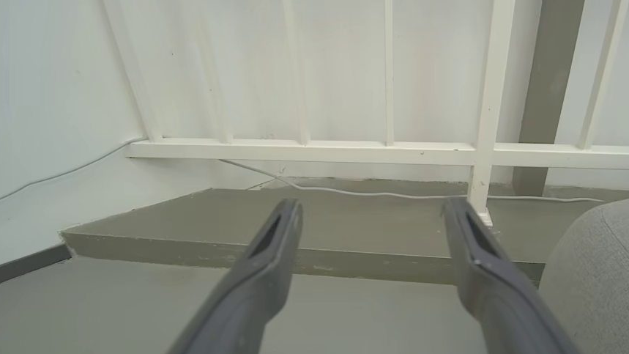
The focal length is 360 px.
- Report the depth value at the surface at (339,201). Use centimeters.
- Looks like 93.7 centimeters.
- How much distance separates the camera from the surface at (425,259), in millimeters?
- 707 millimeters from the camera.
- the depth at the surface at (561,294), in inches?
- The surface at (561,294) sits about 16.0 inches away.
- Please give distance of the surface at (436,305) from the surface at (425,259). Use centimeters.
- Around 9.0 centimeters.
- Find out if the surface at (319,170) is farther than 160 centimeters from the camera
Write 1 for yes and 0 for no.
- 0
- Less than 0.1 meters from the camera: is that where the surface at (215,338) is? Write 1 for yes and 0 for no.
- 1
